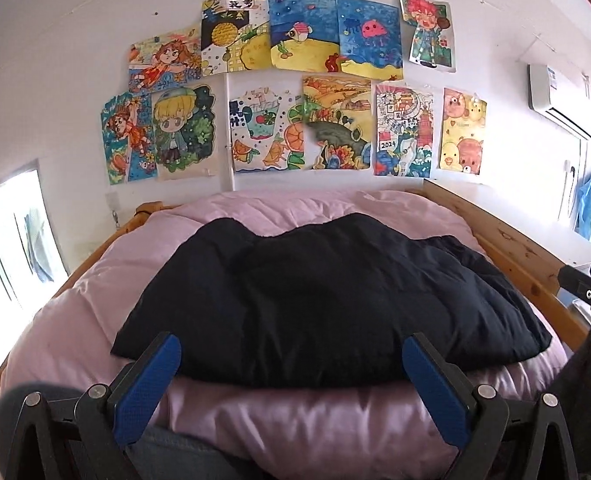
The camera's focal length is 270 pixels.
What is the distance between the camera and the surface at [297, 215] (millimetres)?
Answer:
~820 millimetres.
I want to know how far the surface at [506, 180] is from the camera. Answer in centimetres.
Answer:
~106.0 centimetres.
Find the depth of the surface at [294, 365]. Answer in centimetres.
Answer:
~19.5 centimetres.
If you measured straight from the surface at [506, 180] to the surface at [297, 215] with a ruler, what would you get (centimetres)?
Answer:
~114.7 centimetres.
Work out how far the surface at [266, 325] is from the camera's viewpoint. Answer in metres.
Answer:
~0.213 metres.
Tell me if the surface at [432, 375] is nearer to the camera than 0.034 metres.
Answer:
No.
